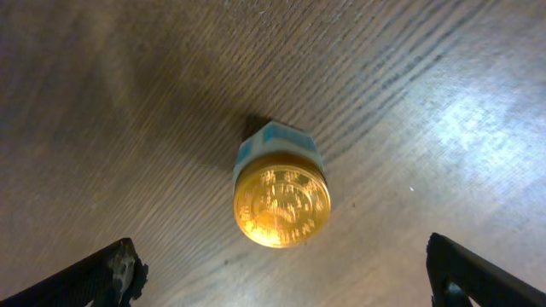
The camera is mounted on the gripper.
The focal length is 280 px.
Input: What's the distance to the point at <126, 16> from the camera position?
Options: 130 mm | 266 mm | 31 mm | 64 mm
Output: 130 mm
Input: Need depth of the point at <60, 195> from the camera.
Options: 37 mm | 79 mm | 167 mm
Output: 167 mm
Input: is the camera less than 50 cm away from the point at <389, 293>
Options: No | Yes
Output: Yes
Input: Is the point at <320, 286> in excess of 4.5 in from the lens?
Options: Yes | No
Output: Yes
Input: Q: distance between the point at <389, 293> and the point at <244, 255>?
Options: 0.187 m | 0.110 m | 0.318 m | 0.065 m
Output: 0.110 m
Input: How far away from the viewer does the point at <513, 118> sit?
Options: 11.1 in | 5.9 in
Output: 5.9 in
